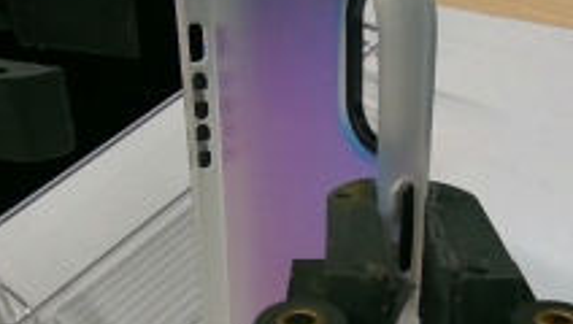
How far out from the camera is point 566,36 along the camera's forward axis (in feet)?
1.30

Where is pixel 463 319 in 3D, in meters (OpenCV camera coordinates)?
(0.022, 0.020, 0.072)

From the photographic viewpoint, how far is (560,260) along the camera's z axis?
0.27m

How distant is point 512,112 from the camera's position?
0.36 metres

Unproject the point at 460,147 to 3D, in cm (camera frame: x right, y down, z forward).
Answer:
(10.8, -0.9, 35.3)

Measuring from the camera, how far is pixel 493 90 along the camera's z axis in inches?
15.09

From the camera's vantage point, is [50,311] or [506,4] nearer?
[50,311]

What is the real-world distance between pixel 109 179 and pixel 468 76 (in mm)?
285

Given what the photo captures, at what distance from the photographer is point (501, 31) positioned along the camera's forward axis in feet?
1.42

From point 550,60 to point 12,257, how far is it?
40.5 cm

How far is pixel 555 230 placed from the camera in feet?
0.92

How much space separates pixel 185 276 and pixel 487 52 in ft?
0.86

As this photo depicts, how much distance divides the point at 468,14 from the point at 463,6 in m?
0.05

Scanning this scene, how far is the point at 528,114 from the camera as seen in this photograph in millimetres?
352

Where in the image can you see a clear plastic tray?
(101,276)

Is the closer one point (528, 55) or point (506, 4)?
point (528, 55)

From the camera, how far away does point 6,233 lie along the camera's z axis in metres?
0.47

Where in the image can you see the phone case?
(298, 128)
